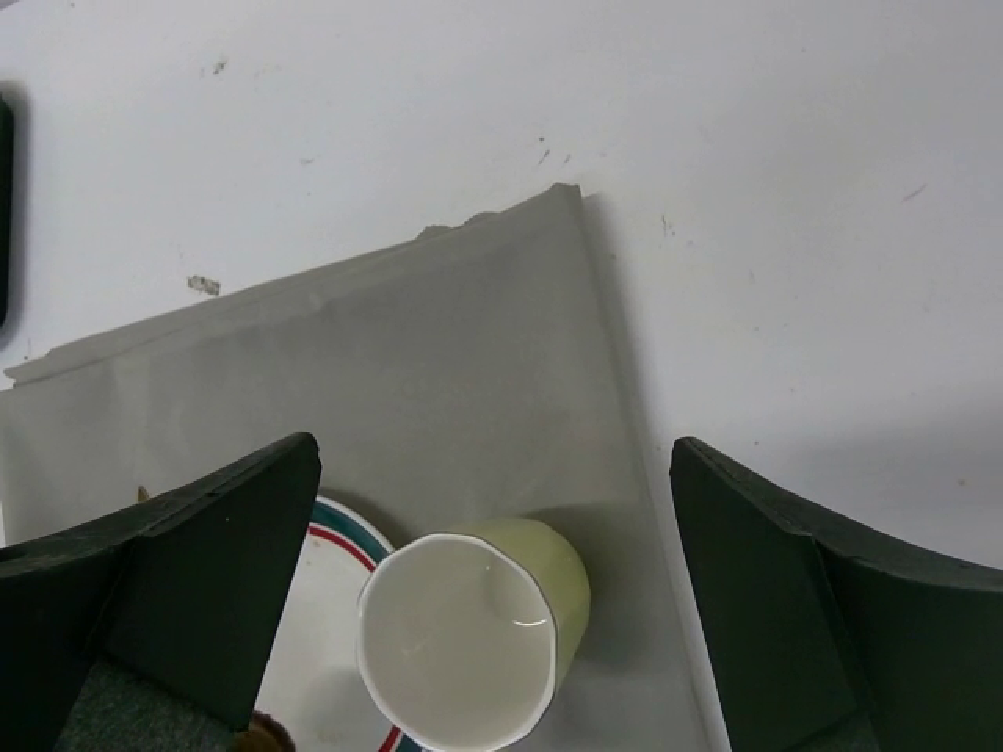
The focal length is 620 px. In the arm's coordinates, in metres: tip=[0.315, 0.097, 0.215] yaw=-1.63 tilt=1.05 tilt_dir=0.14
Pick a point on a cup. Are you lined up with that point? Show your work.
Cup: pixel (472, 614)
Where the gripper would land if lowered straight down: (623, 458)
Offset right in the image ≈ -0.074 m
Offset up in the image ≈ -0.080 m
Image right, in the arm's axes = (cos(yaw), sin(yaw)) = (cos(-1.63), sin(-1.63)) = (-0.059, -0.998)
Image up, in the arm's axes = (-sin(yaw), cos(yaw)) = (0.998, -0.059)
Move = offset right * image right + offset up * image up = -0.074 * (-0.059, -0.998) + (-0.080) * (0.998, -0.059) = (-0.075, 0.079) m
New position = tip + move = (0.315, 0.097) + (-0.075, 0.079) = (0.240, 0.176) m
Length of the move = sqrt((-0.075)^2 + 0.079^2) = 0.109 m
Lined up (within 0.02 m)? 0.109 >= 0.02, so no
